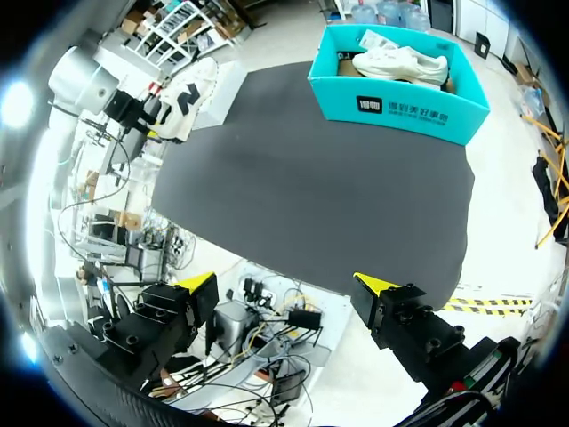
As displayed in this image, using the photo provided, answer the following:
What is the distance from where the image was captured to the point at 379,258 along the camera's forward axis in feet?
1.17

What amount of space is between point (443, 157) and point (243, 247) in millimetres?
570

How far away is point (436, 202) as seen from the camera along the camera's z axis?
31.9 cm

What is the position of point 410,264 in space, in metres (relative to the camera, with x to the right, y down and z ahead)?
(0.263, 0.116, 0.324)

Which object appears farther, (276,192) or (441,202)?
(276,192)

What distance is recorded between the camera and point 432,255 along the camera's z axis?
1.000 feet

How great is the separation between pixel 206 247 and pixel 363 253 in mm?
1502

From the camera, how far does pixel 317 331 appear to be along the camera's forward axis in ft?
3.09

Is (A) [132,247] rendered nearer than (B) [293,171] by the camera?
No

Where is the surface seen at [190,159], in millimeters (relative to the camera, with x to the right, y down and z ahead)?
(-389, -206, 681)

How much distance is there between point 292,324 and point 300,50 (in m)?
2.69

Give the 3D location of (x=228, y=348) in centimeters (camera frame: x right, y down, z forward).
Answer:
(-36.2, 87.7, 92.0)

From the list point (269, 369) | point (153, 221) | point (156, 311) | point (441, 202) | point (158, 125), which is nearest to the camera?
point (156, 311)

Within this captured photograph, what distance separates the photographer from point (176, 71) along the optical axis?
10.265ft

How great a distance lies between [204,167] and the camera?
2.052 ft

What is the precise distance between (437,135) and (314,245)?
1.360 feet

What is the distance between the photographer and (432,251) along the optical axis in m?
0.31

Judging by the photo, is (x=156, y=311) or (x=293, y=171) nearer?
(x=156, y=311)

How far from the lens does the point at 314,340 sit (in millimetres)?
916

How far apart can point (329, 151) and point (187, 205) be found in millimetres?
527

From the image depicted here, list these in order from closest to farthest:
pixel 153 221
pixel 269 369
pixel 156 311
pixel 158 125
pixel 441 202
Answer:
pixel 156 311
pixel 441 202
pixel 158 125
pixel 269 369
pixel 153 221

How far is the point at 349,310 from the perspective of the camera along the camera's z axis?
923 millimetres

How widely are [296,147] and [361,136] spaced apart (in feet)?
0.57
